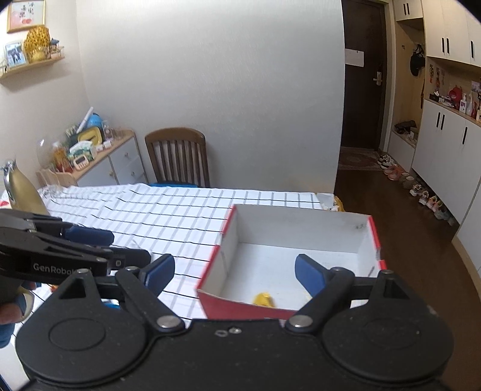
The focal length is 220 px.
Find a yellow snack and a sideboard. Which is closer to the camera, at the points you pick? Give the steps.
Yellow snack: at (264, 299), depth ≈ 32.4 cm
Sideboard: at (111, 162), depth ≈ 101.1 cm
Comparison: 32.4 < 101.1
Closer: yellow snack
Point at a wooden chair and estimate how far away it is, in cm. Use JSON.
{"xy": [179, 156], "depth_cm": 122.9}
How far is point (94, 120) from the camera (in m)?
1.059
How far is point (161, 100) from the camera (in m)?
1.076
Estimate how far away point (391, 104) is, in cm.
190.9
